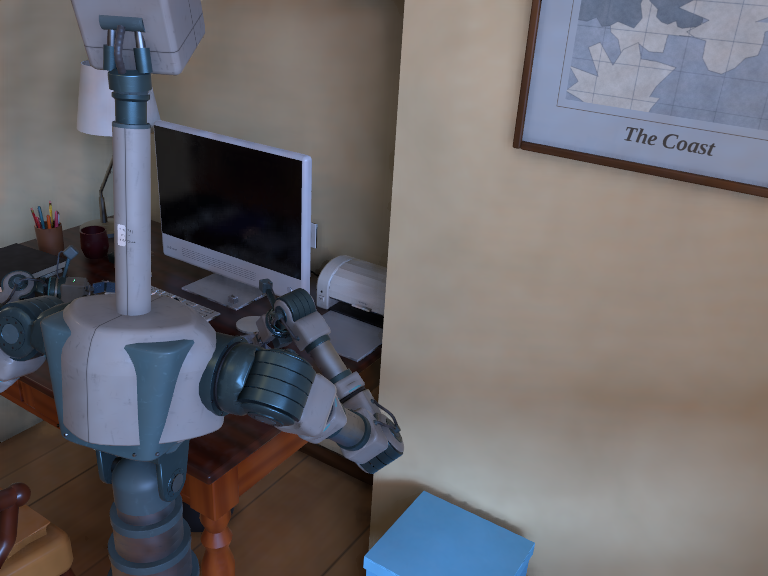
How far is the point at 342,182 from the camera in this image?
85.30 inches

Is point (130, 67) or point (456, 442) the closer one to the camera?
point (130, 67)

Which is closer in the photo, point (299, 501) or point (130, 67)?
point (130, 67)

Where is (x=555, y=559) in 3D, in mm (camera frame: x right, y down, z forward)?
(397, 629, 1664)

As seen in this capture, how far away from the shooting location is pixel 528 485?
1.64m

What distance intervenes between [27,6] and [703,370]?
2.21 meters

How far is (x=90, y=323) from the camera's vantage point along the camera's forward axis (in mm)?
1050

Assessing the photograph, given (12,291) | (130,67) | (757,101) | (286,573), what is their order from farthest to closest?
(286,573) > (12,291) > (757,101) > (130,67)

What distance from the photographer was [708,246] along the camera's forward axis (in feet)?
4.10

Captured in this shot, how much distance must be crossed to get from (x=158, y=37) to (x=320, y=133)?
118.5 centimetres

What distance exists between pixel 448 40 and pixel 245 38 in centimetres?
101.0

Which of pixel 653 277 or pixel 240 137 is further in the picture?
pixel 240 137

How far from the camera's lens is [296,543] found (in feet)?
7.43

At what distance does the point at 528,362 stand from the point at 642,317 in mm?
269

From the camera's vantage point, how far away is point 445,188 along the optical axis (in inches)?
58.89

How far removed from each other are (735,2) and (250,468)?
127.5 cm

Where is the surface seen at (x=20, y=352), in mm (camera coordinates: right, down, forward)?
(-606, 108, 1198)

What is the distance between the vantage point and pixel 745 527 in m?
1.38

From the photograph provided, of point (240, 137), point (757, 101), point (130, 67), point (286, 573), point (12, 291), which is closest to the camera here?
point (130, 67)

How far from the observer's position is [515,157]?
1389mm

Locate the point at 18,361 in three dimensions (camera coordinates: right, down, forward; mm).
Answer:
(-625, 126, 1228)

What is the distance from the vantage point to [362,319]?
200.3 centimetres

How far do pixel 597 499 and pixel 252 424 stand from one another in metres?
0.76
